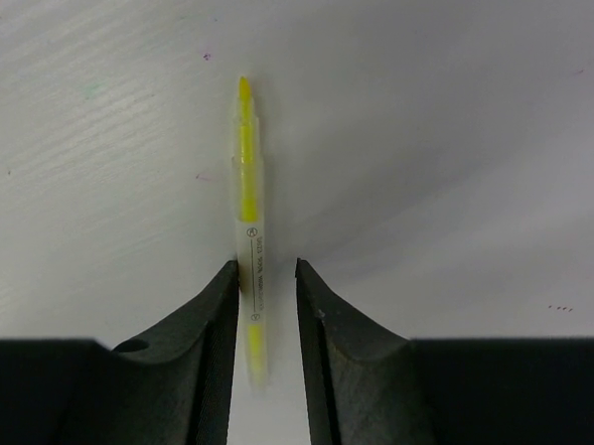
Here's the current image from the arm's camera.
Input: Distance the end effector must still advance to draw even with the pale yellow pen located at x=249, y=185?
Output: 0.5 in
